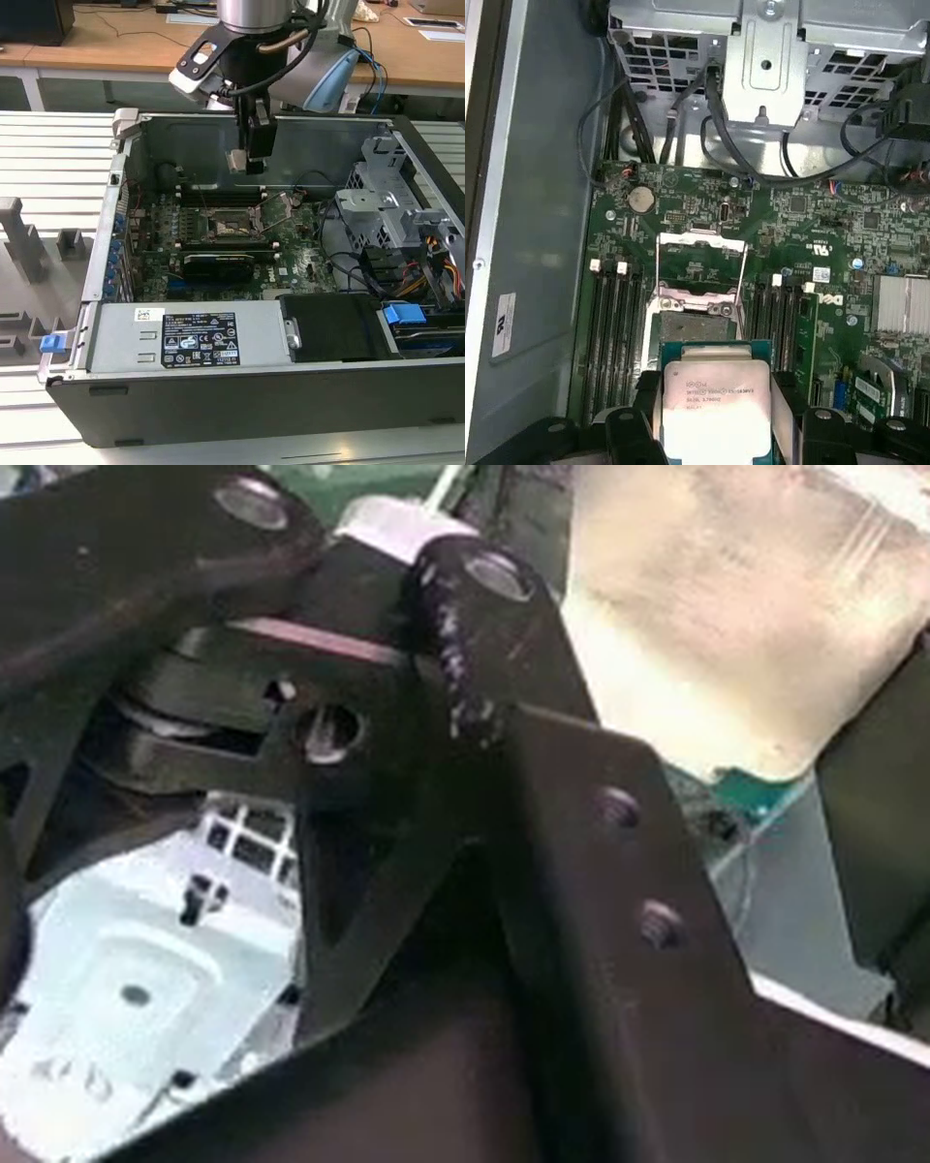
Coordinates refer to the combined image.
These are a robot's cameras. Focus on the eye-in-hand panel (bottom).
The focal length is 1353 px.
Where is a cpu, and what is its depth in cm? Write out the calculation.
Position in the image: (761, 568)
Edge pixels: (576, 467), (899, 661)
Size in the image = sqrt((899 - 576)**2 + (661 - 467)**2) = 377 px
Real size ~ 4.1 cm
Depth = focal length * real size / size in the image = 1353 * 4.1 / 377 = 14.7 cm
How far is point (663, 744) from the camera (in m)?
0.157
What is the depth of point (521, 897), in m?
0.081
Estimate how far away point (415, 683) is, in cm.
10.8
